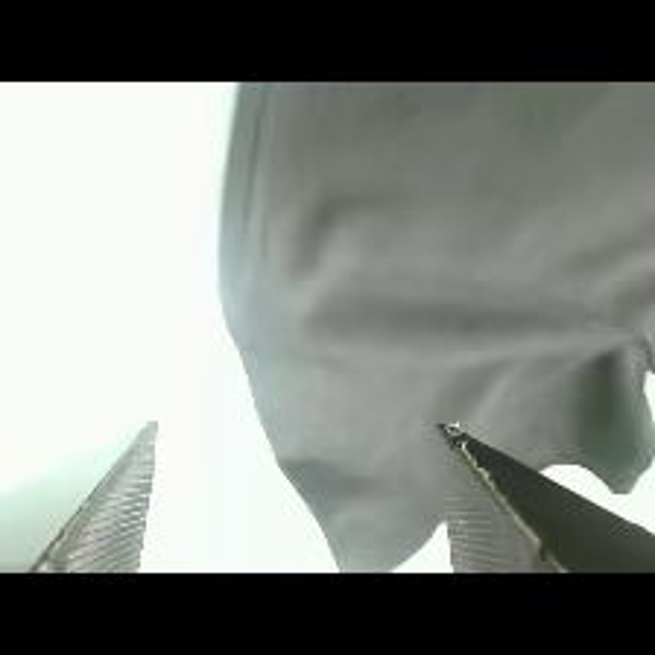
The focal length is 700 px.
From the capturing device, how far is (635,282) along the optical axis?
277 millimetres

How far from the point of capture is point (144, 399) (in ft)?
0.72
